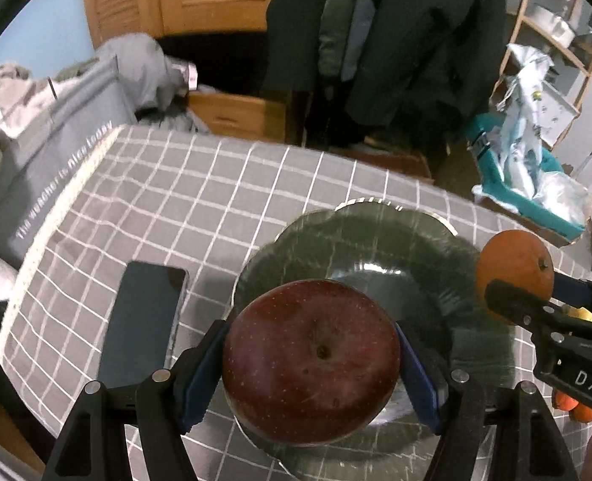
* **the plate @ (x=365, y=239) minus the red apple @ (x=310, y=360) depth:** 17.0 cm.
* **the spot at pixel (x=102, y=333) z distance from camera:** 19.6 cm.
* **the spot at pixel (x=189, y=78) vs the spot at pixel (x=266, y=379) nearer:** The spot at pixel (x=266, y=379).
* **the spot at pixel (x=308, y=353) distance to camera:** 7.9 cm.
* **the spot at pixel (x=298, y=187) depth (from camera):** 27.9 cm.
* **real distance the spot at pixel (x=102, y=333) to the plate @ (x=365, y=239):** 28.4 cm.
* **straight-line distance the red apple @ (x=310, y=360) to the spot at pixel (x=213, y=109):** 78.9 cm.
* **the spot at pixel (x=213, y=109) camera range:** 68.5 cm.
